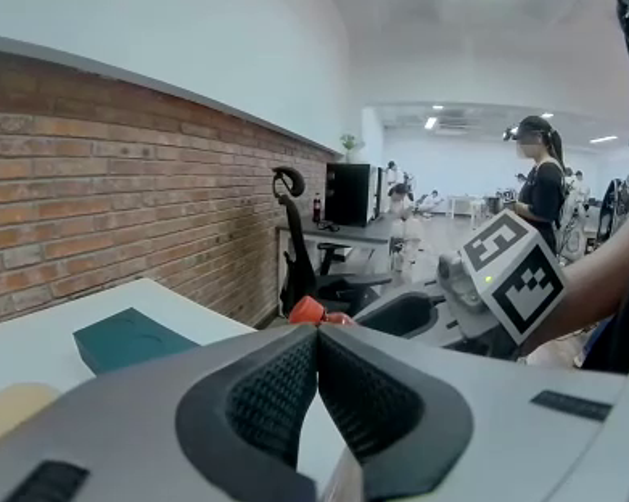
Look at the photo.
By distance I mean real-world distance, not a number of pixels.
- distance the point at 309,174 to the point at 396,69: 6.0 ft
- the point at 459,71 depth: 7.1 ft
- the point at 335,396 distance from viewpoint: 0.3 ft
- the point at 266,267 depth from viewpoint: 5.8 ft
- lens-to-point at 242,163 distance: 4.2 ft
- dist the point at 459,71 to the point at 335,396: 11.3 ft
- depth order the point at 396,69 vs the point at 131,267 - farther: The point at 396,69
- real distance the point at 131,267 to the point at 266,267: 3.4 ft
